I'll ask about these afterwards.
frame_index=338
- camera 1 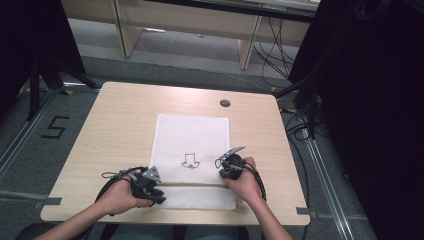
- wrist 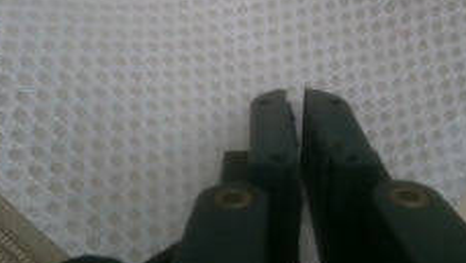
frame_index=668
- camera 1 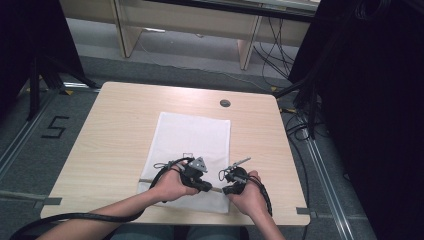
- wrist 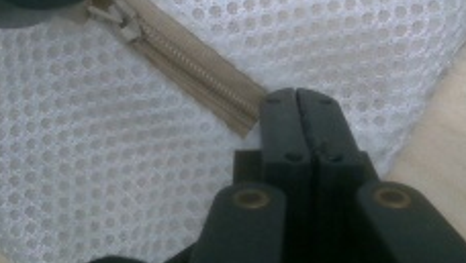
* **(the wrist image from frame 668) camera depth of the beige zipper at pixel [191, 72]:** 11 cm.
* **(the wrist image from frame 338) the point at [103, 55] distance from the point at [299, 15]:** 5 cm.
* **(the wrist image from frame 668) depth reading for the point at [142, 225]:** 11 cm.
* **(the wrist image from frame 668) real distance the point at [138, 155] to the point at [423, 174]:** 7 cm.
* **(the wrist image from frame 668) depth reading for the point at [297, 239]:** 7 cm.
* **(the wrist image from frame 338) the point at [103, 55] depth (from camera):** 10 cm.
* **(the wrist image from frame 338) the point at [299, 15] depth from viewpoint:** 11 cm.
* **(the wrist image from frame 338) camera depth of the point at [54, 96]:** 10 cm.
